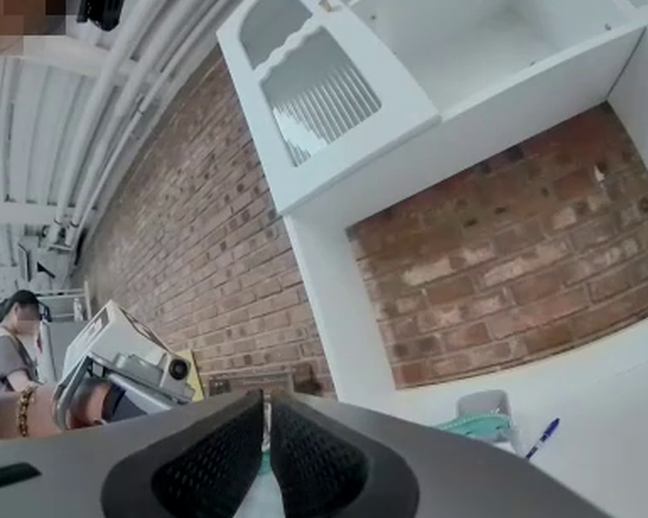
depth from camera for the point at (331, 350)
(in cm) 41.4
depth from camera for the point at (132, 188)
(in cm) 153.0
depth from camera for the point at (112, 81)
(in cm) 103.5
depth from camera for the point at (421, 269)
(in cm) 64.2
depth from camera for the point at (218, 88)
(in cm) 104.6
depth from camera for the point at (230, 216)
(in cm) 97.5
